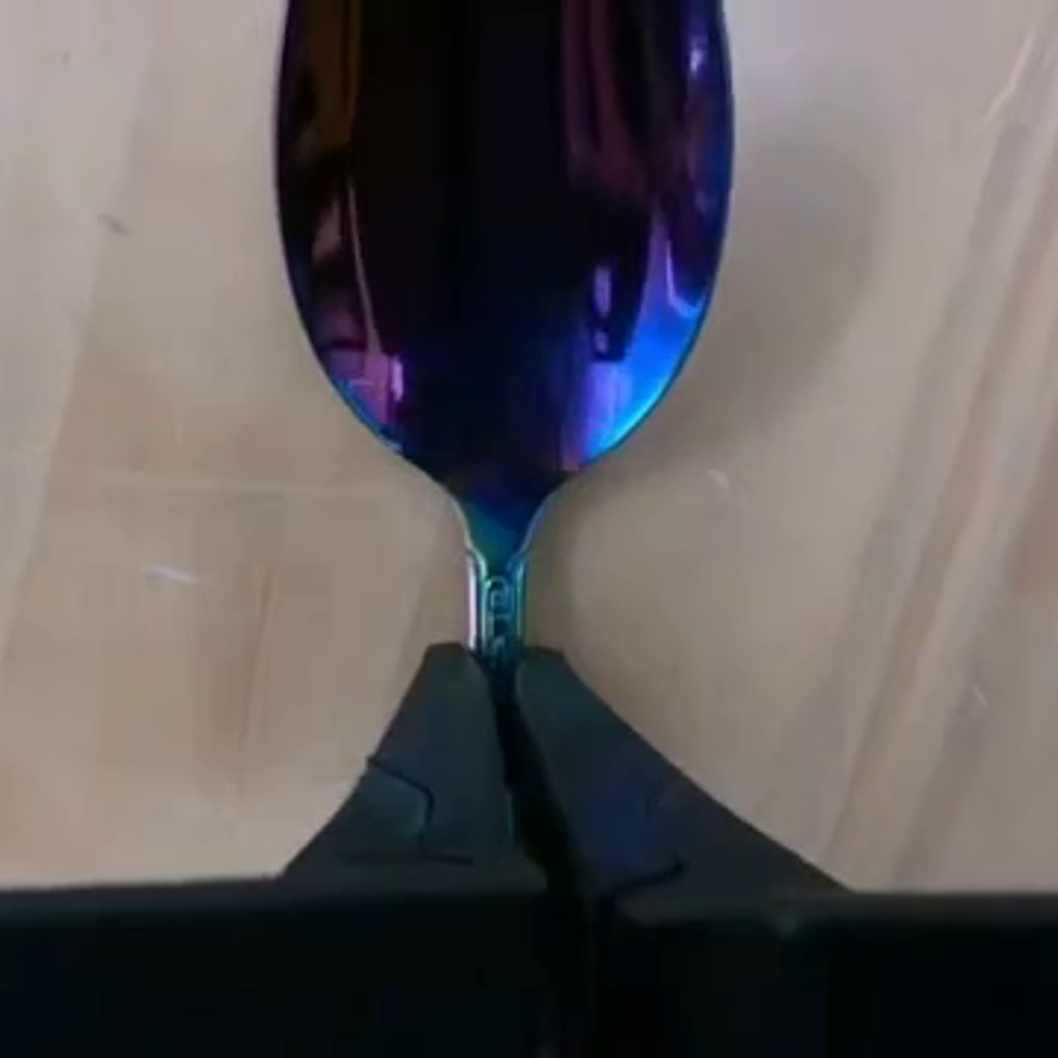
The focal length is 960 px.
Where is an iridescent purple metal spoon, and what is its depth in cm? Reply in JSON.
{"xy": [501, 127], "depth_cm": 8.7}
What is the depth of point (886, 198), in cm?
9.4
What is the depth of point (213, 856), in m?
0.107
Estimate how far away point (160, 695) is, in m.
0.103
